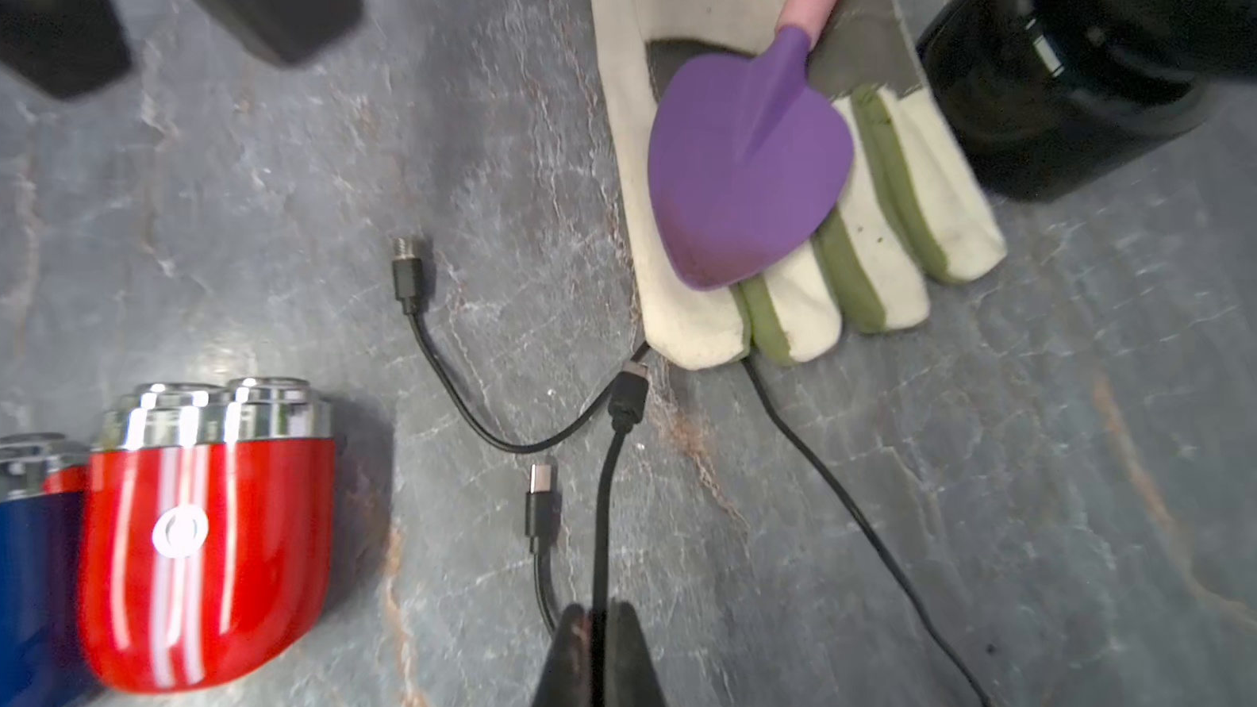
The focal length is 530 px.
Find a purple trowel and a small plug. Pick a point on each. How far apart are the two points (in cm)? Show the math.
Purple trowel: pixel (751, 145), depth ≈ 19.6 cm
Small plug: pixel (407, 258), depth ≈ 17.7 cm
Gap in the image plane ≈ 12.7 cm
Depth gap = 19.6 − 17.7 = 1.9 cm
Distance = √(gap in the image plane² + depth gap²) = √(12.7² + 1.9²) = 12.8 cm
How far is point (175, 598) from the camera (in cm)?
12.5
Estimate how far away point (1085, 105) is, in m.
0.180
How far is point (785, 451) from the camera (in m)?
0.186
